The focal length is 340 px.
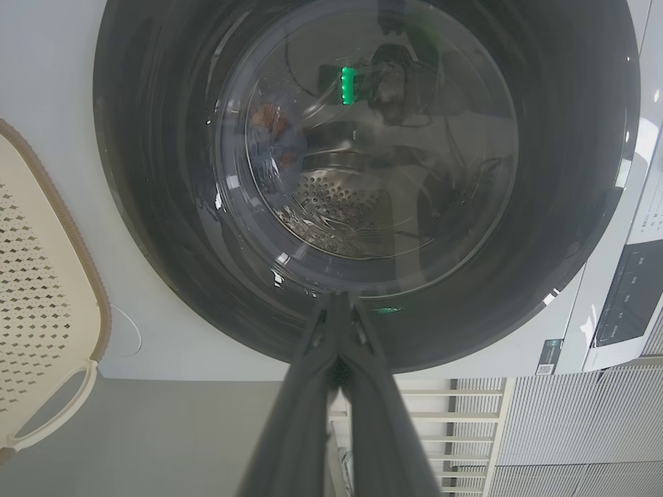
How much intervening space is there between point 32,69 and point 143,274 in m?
0.234

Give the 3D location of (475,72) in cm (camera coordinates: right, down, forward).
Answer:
(12.9, -15.7, 29.9)

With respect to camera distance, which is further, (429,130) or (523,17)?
(429,130)

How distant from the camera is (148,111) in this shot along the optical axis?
31.1cm

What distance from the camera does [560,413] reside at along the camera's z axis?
1.469 meters

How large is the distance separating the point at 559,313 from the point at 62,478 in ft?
2.352

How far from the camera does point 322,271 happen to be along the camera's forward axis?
412 millimetres

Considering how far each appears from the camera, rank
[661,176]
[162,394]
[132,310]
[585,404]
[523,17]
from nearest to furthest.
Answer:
[523,17] < [661,176] < [132,310] < [162,394] < [585,404]

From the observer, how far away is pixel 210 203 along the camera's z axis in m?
0.364

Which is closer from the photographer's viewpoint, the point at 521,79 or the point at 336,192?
the point at 521,79

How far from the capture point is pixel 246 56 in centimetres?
31.8

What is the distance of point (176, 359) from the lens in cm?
49.7

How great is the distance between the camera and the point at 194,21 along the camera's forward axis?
0.277 m

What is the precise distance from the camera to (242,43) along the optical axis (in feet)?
1.000

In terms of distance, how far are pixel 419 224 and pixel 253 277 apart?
19.8 centimetres

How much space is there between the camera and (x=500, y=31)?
265 millimetres

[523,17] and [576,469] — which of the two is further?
[576,469]

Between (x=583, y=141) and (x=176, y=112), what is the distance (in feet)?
1.167

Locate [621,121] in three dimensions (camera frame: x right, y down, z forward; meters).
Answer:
(0.231, -0.102, 0.255)

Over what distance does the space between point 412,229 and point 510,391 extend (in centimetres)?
136.5

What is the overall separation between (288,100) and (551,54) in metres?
0.230

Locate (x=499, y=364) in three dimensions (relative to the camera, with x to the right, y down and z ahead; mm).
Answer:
(224, 155, 429)

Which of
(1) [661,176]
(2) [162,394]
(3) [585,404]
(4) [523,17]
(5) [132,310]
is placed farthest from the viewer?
(3) [585,404]
